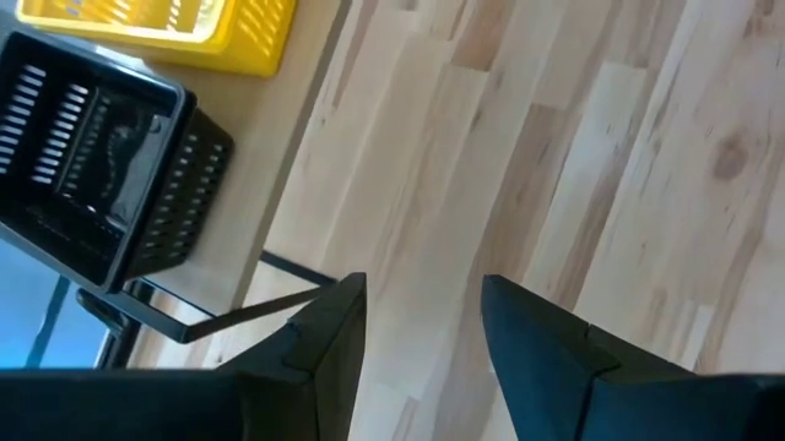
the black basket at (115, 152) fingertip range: 11.3 inches
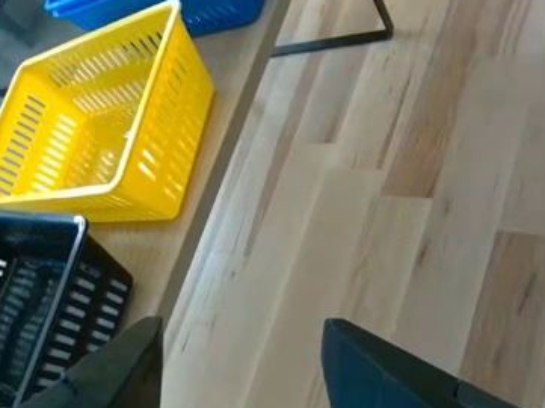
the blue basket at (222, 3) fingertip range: 9.9 inches
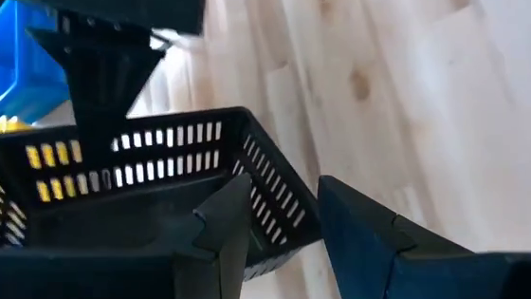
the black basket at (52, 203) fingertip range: 9.7 inches
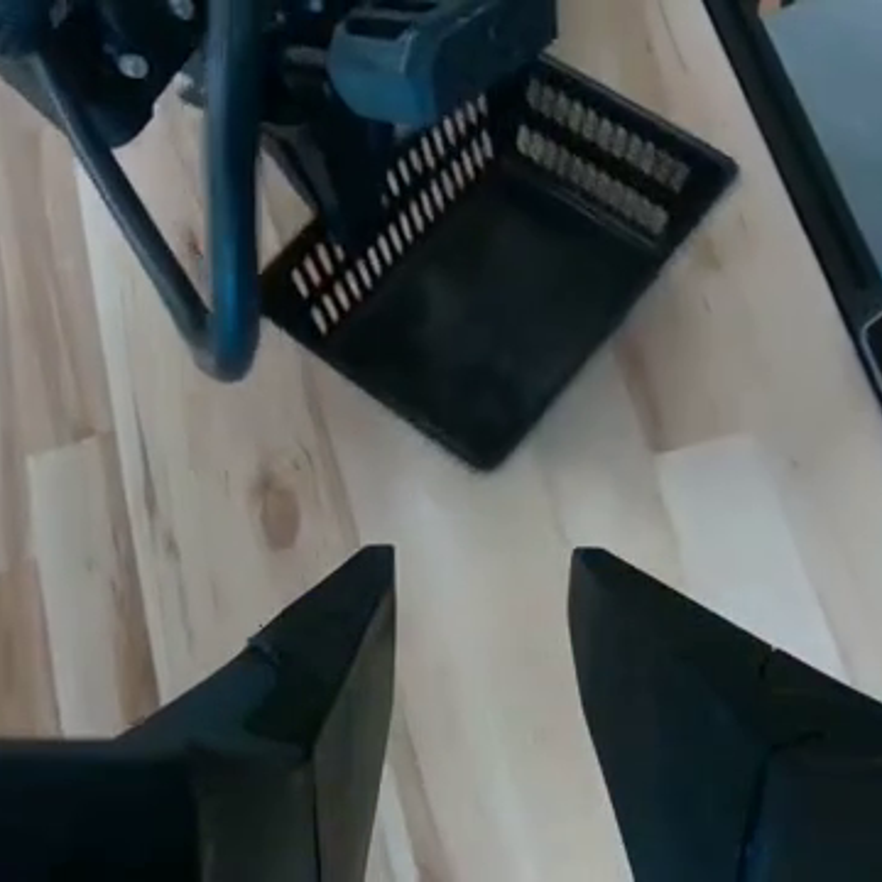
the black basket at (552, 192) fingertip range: 11.2 inches
